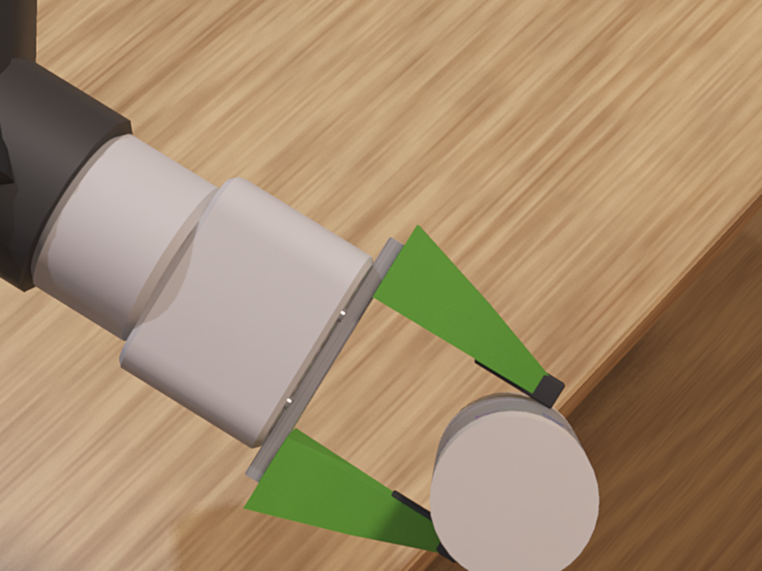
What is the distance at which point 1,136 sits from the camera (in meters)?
0.53

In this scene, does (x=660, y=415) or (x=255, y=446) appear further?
(x=660, y=415)

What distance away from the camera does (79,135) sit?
54.1 cm

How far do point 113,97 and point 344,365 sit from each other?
0.22 meters

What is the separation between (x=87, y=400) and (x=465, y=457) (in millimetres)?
389

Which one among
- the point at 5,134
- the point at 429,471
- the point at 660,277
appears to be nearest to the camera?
the point at 5,134

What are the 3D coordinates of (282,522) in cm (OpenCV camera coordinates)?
(-4.8, 11.6, 81.6)

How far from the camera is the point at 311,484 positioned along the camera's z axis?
0.55 metres

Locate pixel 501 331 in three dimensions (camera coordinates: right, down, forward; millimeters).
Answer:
(40, 15, 553)

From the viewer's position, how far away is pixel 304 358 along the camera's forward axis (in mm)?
543

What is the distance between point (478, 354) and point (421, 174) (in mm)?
374

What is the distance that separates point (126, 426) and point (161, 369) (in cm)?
30.6

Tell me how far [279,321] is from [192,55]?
1.475 ft

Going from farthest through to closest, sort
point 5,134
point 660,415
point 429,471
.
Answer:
1. point 660,415
2. point 429,471
3. point 5,134

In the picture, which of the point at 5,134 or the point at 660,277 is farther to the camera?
the point at 660,277

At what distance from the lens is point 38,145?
53.6 cm

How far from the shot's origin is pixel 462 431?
0.51 m

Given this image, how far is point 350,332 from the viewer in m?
0.56

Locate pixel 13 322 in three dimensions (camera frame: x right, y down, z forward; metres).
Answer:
(-0.193, 0.019, 0.875)

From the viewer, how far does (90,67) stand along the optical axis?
95.9 cm

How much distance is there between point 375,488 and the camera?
55.8cm

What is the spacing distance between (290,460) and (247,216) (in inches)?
3.24

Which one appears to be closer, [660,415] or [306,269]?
[306,269]
